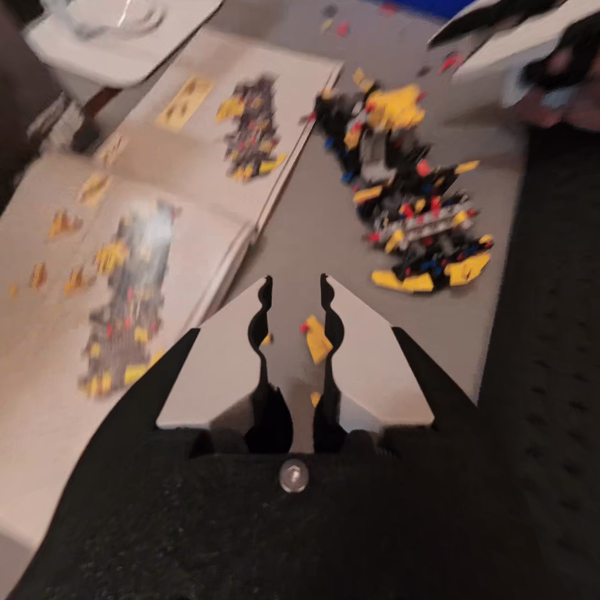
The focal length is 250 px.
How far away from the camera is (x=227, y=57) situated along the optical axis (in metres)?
0.315

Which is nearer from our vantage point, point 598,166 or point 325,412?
point 325,412

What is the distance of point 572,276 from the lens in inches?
8.33

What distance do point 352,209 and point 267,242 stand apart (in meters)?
0.092

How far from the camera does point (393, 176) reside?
0.233m

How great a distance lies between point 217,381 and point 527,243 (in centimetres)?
28.9

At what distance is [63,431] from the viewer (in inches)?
7.11

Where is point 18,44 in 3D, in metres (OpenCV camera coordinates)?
(-0.217, -0.197, 0.194)

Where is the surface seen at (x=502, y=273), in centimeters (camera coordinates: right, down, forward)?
(19.1, -2.5, 23.7)

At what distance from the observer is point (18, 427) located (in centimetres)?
18.0

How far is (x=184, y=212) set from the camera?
222 mm

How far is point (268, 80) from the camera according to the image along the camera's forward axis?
30.6cm

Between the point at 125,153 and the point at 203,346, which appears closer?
the point at 203,346

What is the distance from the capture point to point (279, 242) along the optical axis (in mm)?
239

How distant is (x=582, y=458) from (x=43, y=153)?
487 millimetres

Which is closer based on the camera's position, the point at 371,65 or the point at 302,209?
the point at 302,209

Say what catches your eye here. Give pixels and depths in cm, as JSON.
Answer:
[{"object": "black mat", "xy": [552, 292], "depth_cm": 20.8}]

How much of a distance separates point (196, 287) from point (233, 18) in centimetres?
39.9
